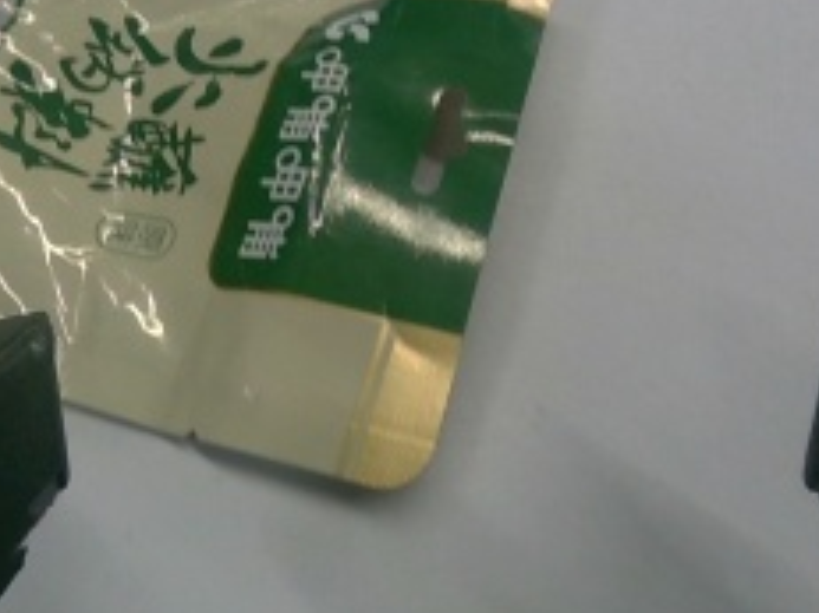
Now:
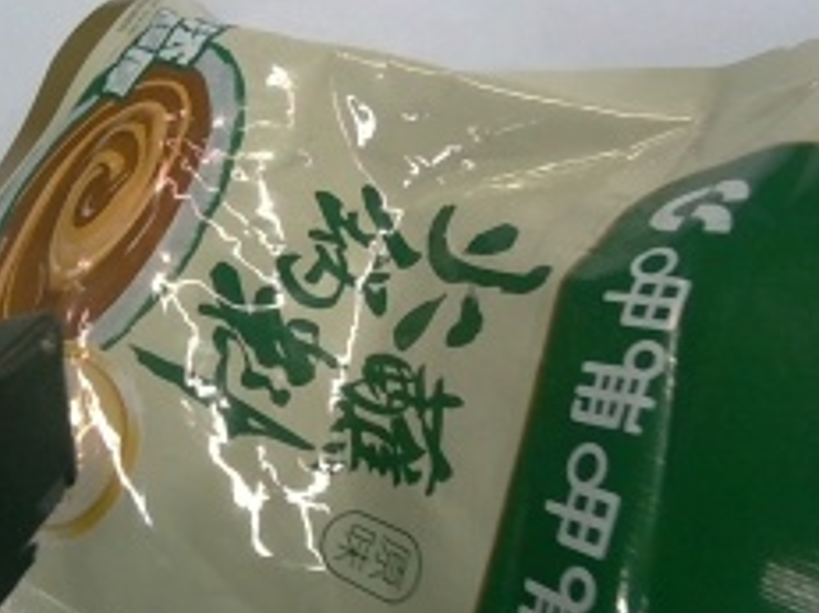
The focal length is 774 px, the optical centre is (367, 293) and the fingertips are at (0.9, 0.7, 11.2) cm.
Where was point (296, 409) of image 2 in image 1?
[76, 152]
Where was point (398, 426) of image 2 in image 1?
[156, 160]
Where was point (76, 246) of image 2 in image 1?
out of view
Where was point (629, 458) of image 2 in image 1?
[313, 151]
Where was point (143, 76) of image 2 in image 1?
out of view
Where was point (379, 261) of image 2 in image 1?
[136, 63]
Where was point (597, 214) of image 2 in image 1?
[293, 29]
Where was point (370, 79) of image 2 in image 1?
out of view
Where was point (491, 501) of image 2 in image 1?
[223, 189]
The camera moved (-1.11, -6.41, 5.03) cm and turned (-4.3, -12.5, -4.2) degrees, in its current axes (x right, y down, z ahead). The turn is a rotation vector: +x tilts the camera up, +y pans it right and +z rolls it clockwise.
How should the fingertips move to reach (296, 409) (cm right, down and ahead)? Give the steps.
In image 1: (76, 152)
Lens distortion: small
Corrected for the turn = (76, 152) rotated by (4.3, 12.5, 4.2) degrees = (266, 86)
Disparity in y = 86 - 409 = -323 px
Pixels from centre = 86 - 293 = -207 px
Depth = (focal length * move down - pixels from centre * move ahead) / disparity = (774 * (-6.41) - (-207) * 5.03) / (-323) = (-4961.34 - (-1041.21)) / (-323) = -3920.13 / (-323) = 12.1 cm
Right of the camera = (x - centre x) * depth / focal length = (296 - 367) * 12.1 / 774 = -1.1 cm
Down from the camera = (y - centre y) * depth / focal length = (409 - 293) * 12.1 / 774 = 1.8 cm
From the fingertips = (right, down, depth) - fingertips = (-1.1, 1.8, 12.1) - (0.9, 0.7, 11.2) = (-2.0, 1.1, 0.9) cm
Would closing now pinch that exact spot? maybe
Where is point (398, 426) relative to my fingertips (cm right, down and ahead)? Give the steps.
In image 1: (156, 160)
Lens distortion: small
Corrected for the turn = (156, 160) rotated by (4.3, 12.5, 4.2) degrees = (340, 96)
Disparity in y = 96 - 426 = -330 px
Pixels from centre = 96 - 293 = -197 px
Depth = (focal length * move down - pixels from centre * move ahead) / disparity = (774 * (-6.41) - (-197) * 5.03) / (-330) = (-4961.34 - (-990.91)) / (-330) = -3970.43 / (-330) = 12.0 cm
Right of the camera = (x - centre x) * depth / focal length = (398 - 367) * 12.0 / 774 = 0.5 cm
Down from the camera = (y - centre y) * depth / focal length = (426 - 293) * 12.0 / 774 = 2.1 cm
From the fingertips = (right, down, depth) - fingertips = (0.5, 2.1, 12.0) - (0.9, 0.7, 11.2) = (-0.4, 1.4, 0.8) cm
Would closing now pinch that exact spot? maybe
